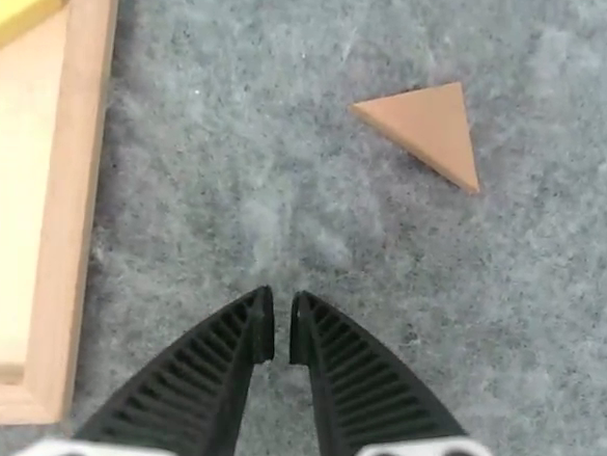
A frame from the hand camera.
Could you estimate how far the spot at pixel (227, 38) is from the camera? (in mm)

Close to 141 millimeters.

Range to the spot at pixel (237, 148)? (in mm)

Somewhere near 140 millimeters.

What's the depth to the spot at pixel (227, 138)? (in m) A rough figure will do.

It's about 0.14 meters away.

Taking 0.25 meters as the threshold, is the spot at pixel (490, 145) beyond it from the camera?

no

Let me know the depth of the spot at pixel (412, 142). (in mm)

About 143 millimeters from the camera.

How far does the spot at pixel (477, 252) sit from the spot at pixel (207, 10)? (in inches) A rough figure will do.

Around 4 inches, point to point.

